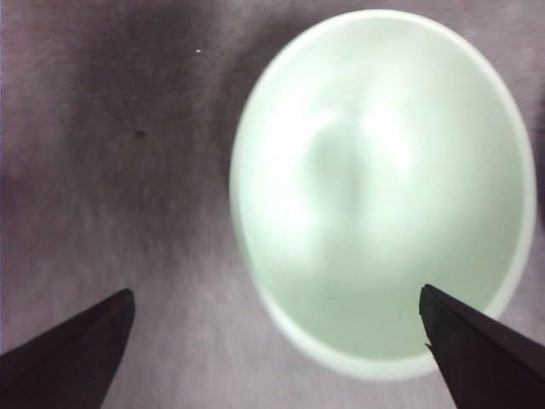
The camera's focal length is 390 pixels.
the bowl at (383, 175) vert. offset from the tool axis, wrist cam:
0.012 m up
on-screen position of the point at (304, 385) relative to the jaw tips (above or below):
below
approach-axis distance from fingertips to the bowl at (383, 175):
0.099 m
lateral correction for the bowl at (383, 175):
right
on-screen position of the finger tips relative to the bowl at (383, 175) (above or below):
below
